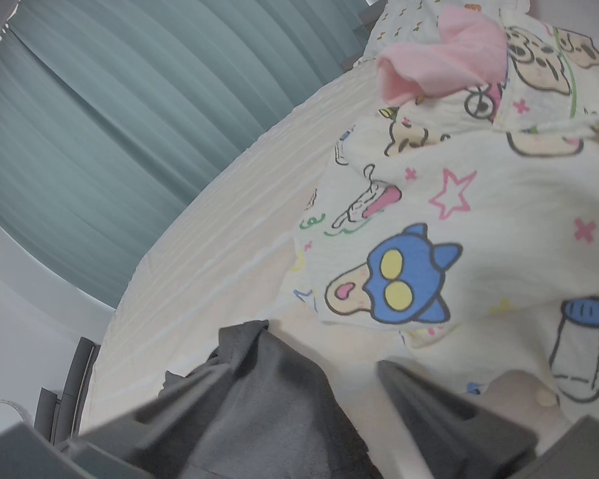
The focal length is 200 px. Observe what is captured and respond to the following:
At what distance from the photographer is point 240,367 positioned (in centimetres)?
9.4

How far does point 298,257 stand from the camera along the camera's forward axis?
0.165 m

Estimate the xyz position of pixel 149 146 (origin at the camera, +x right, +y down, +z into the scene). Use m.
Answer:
(-0.908, -0.591, 1.028)

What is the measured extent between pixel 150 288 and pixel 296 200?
521 millimetres

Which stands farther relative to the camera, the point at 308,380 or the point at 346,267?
the point at 346,267

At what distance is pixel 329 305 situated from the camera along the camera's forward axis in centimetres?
9.3

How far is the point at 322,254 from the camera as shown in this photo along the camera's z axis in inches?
4.87

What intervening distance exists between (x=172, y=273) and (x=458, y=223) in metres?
0.512

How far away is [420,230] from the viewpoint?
0.075 meters

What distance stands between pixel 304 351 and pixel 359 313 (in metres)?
0.060

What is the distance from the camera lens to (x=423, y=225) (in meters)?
0.074

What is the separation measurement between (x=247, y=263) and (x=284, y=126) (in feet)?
2.022

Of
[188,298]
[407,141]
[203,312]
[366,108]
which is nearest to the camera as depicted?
[407,141]

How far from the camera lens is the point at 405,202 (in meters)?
0.090

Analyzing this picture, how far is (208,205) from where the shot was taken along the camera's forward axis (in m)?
0.604

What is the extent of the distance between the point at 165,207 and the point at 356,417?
156.7cm

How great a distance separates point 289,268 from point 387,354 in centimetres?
11.1

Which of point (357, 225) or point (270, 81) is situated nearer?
point (357, 225)

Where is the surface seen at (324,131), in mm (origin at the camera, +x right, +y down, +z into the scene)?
(48, -205, 366)

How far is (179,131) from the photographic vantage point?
103.1cm

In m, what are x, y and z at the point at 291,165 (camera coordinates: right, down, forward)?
(-0.015, -0.130, 0.351)

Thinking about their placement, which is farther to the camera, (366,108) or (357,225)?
(366,108)

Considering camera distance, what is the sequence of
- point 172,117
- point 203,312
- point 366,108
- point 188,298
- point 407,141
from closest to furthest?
point 407,141 < point 203,312 < point 188,298 < point 366,108 < point 172,117
